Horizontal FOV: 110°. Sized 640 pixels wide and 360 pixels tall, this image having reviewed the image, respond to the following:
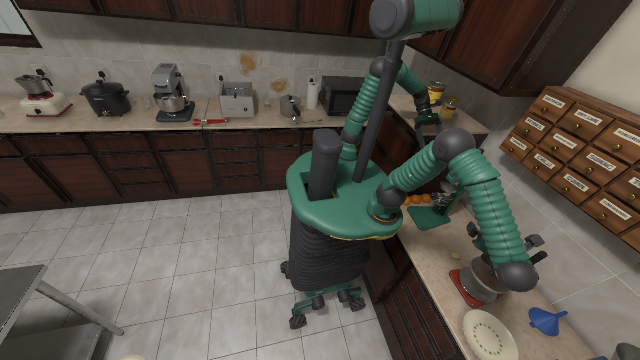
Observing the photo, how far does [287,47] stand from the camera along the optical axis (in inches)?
82.26

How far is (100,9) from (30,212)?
6.271ft

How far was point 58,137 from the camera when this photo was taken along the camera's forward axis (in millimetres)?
1642

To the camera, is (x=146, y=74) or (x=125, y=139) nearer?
(x=125, y=139)

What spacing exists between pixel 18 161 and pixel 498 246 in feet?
9.58

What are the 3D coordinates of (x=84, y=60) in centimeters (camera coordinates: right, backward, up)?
(-187.7, -181.8, 95.2)

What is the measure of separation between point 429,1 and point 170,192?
247.1 centimetres

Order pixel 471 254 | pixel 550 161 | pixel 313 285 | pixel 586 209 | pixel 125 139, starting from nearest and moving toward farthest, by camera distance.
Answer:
pixel 586 209, pixel 550 161, pixel 471 254, pixel 313 285, pixel 125 139

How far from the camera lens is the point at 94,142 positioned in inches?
68.75

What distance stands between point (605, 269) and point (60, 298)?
92.38 inches

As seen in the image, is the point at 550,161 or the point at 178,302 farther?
the point at 178,302

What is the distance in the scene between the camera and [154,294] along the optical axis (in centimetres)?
167.2

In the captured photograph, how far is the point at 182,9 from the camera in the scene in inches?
59.50

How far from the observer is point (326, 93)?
2.17 meters

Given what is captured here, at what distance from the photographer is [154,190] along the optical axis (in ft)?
7.13

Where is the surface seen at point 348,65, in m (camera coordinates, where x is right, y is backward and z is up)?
(0.291, -2.329, 1.169)

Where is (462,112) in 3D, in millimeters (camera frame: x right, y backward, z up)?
(904, -1447, 428)

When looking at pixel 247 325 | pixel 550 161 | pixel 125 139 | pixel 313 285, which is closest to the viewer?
pixel 550 161

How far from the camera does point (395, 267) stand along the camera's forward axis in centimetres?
139.7

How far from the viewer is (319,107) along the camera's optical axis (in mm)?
2342

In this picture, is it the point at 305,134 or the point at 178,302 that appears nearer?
the point at 178,302

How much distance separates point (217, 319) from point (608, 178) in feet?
7.01

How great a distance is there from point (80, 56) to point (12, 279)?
5.786 feet
